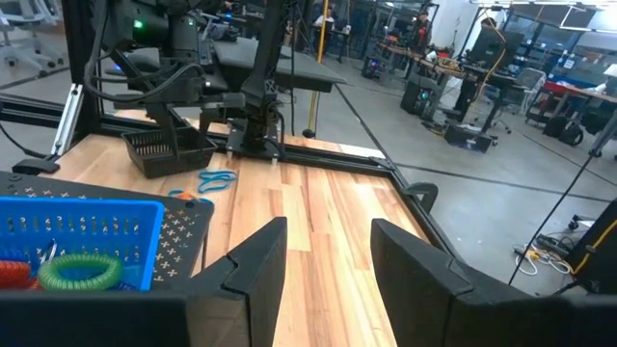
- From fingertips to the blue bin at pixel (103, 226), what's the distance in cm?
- 20.8 centimeters away.
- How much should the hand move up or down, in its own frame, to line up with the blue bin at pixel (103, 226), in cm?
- It's 6.4 centimeters down in the gripper's frame.
